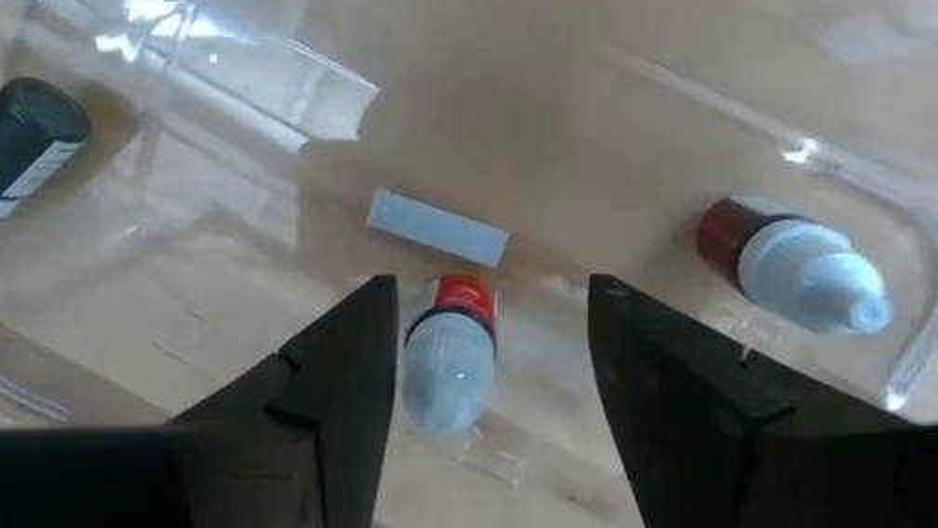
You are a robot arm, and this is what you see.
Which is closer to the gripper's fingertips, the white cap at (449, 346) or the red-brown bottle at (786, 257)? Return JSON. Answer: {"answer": "white cap"}
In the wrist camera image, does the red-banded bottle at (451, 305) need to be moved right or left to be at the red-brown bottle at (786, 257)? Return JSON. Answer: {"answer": "right"}
